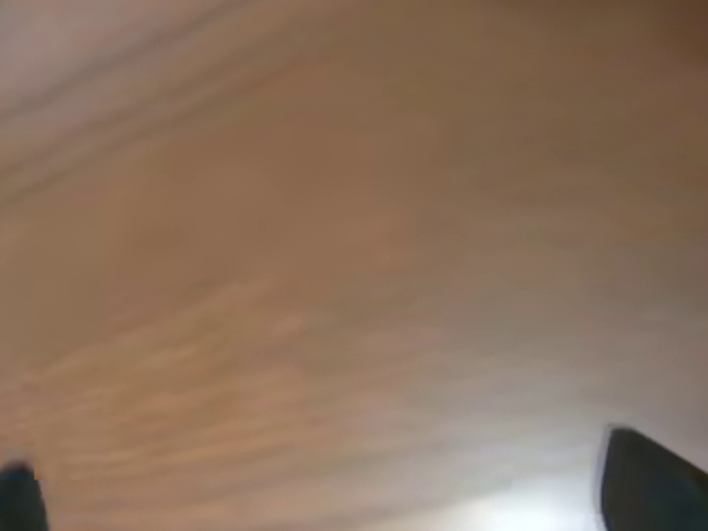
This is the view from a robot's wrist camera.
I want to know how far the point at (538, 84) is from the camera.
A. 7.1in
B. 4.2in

A.

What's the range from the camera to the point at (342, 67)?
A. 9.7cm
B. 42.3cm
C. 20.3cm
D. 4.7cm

C.

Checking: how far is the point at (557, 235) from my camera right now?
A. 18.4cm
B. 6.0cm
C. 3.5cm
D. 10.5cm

A.

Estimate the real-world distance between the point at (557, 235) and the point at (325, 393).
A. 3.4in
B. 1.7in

A.

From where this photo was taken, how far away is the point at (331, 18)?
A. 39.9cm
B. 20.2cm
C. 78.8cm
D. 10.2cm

B.

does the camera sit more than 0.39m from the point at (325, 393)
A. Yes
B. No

B.

